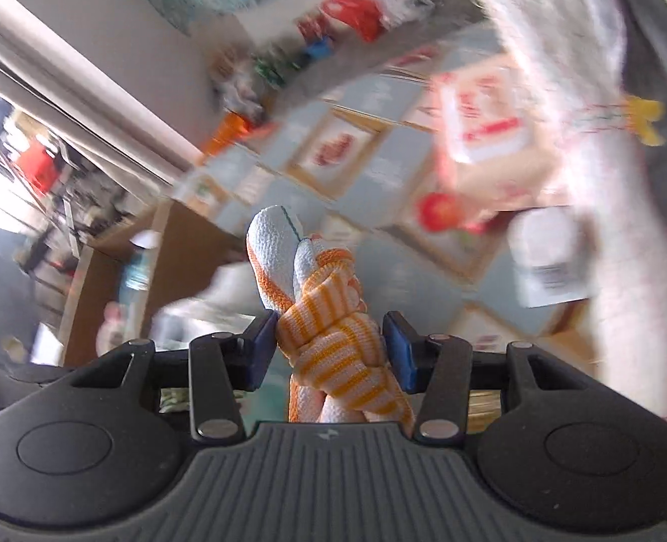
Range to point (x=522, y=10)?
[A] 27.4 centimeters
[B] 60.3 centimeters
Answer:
A
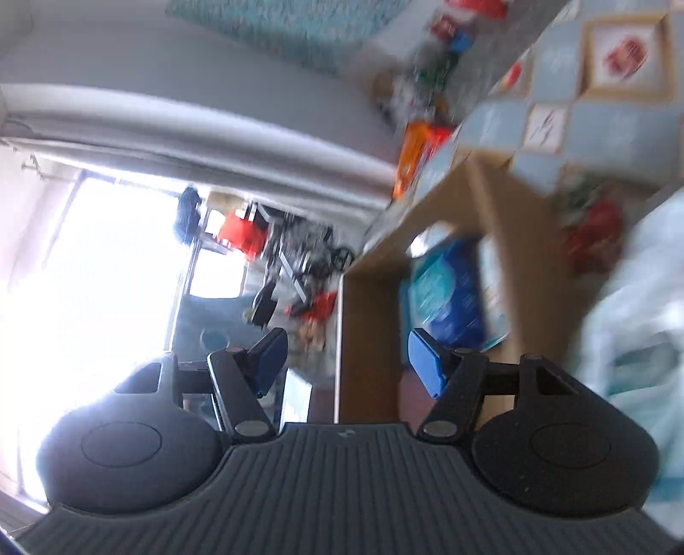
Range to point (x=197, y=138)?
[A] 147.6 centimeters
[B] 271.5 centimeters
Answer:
A
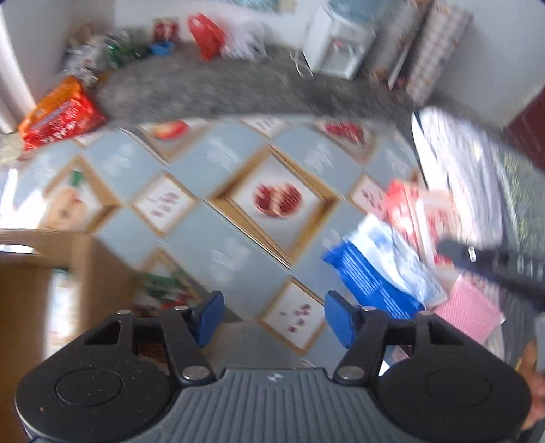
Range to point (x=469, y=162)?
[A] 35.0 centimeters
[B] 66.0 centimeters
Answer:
A
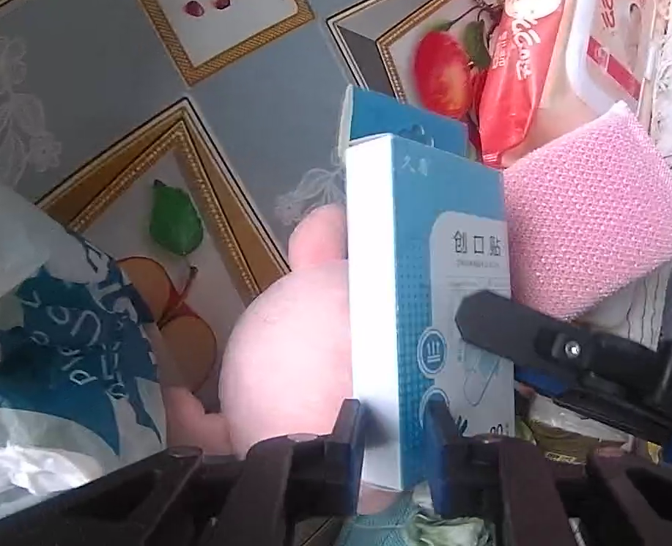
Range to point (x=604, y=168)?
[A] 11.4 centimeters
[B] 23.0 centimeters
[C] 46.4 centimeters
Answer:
B
